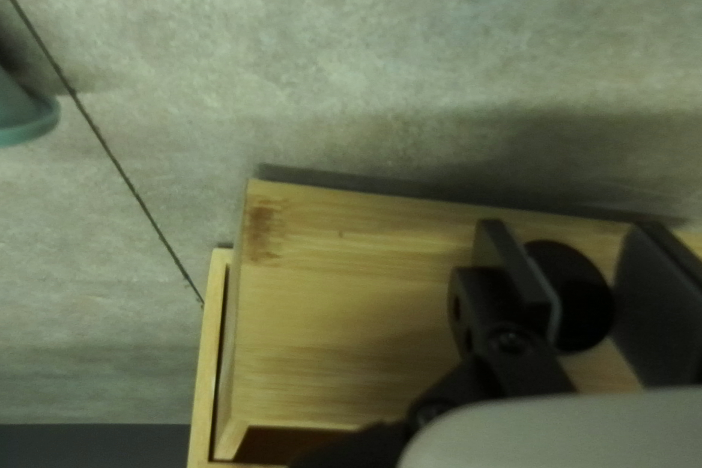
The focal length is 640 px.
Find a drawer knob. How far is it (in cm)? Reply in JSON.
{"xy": [576, 299], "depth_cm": 15.9}
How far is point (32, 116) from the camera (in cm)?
13.9
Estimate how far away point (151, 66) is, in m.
0.16
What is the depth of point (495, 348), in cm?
11.4
